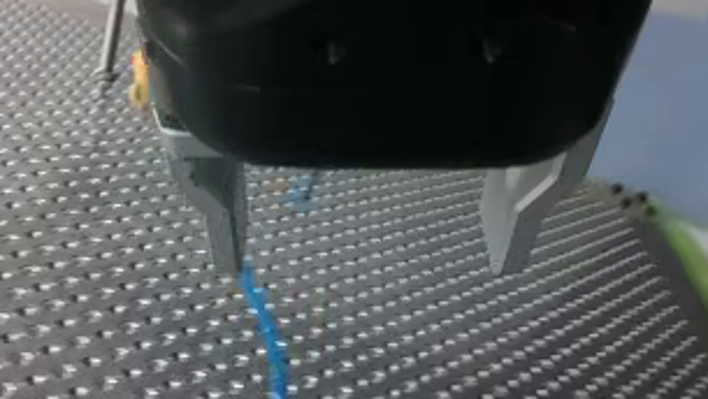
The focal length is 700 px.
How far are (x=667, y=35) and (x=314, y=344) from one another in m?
0.96

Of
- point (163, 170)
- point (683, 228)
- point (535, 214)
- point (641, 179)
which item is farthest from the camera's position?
point (641, 179)

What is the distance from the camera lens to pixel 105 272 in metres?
0.40

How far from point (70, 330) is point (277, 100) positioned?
0.31 m

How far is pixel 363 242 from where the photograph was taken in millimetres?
523

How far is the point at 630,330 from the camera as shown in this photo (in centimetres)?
56.2

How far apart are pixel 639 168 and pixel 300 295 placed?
24.17 inches

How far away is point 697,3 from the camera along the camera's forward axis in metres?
1.23

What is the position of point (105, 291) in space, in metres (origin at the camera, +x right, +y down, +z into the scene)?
(-0.139, 0.051, 0.387)

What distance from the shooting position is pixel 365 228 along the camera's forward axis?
1.778ft

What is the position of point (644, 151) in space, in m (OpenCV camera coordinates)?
(0.373, -0.061, 0.938)

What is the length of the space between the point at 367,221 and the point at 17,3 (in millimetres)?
394

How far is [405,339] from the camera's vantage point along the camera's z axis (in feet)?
1.47

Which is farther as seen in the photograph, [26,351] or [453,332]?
[453,332]

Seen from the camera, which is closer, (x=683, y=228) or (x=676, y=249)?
(x=676, y=249)

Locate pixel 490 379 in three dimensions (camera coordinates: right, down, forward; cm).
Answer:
(8.5, 11.2, 44.5)

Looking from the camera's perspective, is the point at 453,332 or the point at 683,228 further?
the point at 683,228

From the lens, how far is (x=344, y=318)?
17.43 inches

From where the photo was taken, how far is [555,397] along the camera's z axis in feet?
1.49

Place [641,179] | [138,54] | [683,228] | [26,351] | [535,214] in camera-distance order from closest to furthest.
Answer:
[535,214]
[26,351]
[138,54]
[683,228]
[641,179]

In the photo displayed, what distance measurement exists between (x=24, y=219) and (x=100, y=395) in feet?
0.46

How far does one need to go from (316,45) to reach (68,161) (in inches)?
17.05

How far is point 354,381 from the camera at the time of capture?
40.0 centimetres
